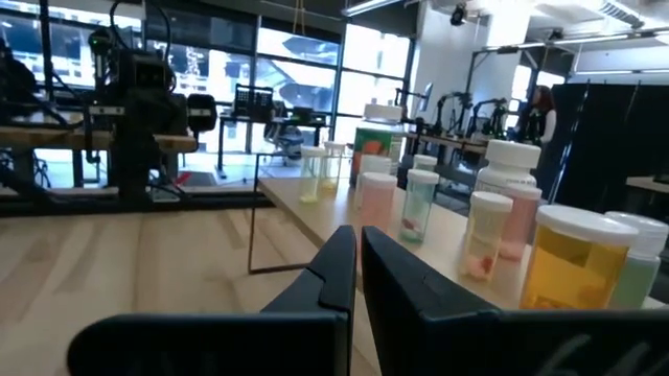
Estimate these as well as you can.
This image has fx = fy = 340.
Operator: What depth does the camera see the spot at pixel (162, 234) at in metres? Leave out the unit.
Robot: 0.59
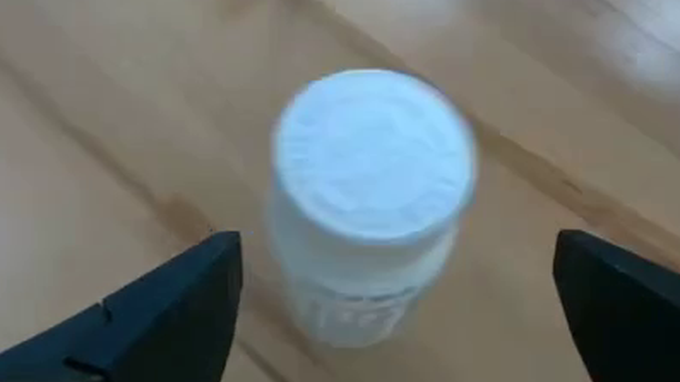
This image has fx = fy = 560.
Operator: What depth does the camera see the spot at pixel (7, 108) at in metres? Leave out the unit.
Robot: 0.23
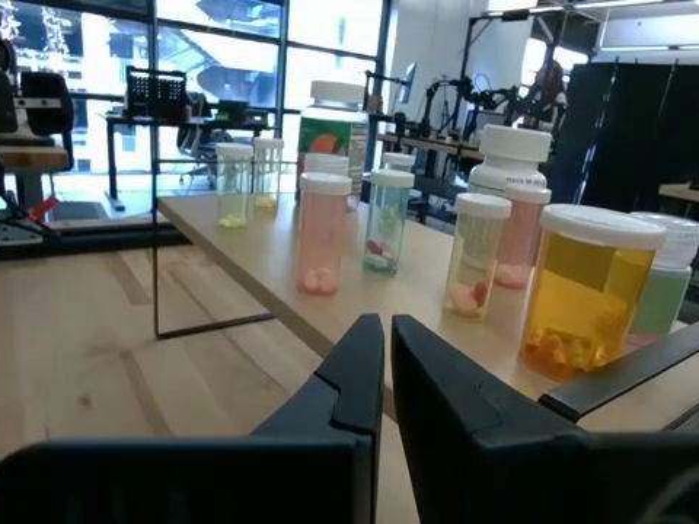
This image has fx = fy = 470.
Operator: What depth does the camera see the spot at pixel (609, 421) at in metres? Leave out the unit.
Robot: 0.17
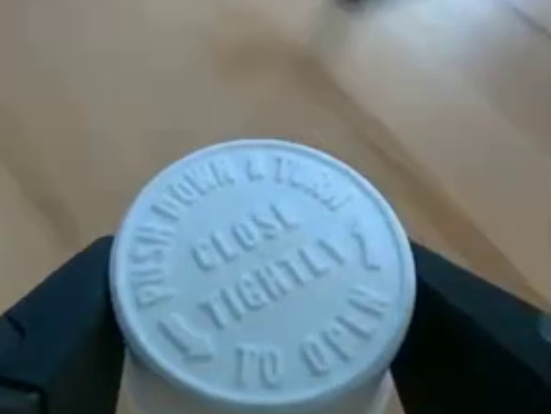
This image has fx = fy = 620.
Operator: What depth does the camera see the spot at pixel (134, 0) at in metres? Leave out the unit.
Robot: 0.25
